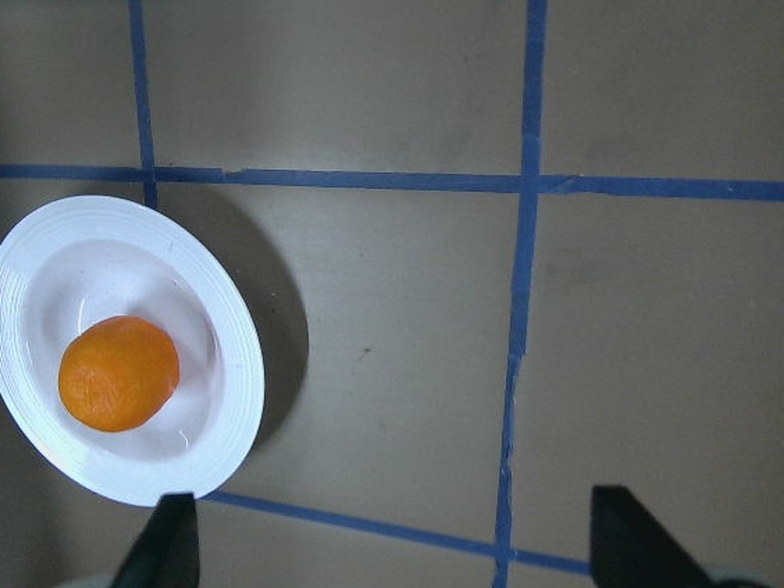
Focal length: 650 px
Q: Gripper shoves the orange at (118, 374) sideways, camera view: which way does it go, right or left?
A: left
Q: If a crop mistakenly cut the plate at (86, 260) out of the photo, which half was removed, left or right?
A: left
